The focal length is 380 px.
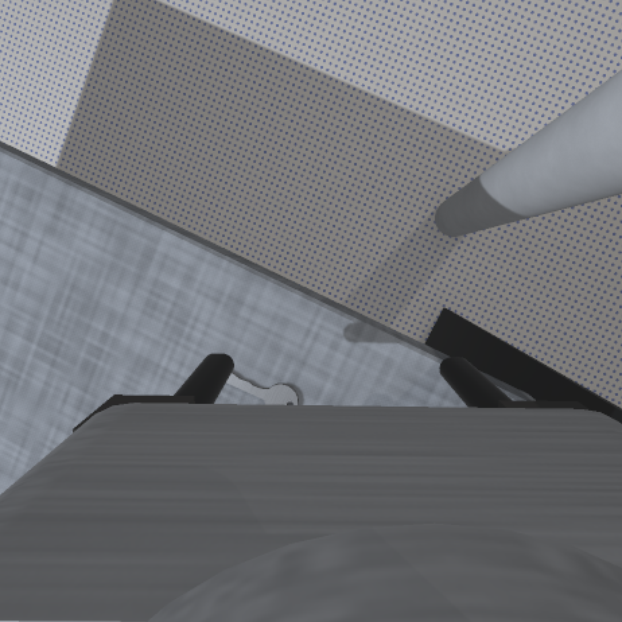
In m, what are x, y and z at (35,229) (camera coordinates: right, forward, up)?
(-0.158, 0.218, 0.047)

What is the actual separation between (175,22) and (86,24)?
23.4 cm

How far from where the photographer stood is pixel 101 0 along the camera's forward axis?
90.9 cm

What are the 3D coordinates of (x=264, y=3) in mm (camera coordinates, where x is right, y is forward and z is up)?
(-108, 856, 725)

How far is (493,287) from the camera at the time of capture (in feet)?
2.85

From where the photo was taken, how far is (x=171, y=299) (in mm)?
212

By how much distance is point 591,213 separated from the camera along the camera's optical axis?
81.9 centimetres

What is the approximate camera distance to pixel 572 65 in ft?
2.57

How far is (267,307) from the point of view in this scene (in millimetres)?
205

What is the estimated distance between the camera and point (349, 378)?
0.20m

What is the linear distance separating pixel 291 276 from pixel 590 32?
84.4 centimetres

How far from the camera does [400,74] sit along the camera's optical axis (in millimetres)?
835

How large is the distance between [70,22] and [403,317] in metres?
1.11

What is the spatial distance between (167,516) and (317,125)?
0.95m

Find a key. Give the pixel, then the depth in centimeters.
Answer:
(267, 393), 20.9 centimeters
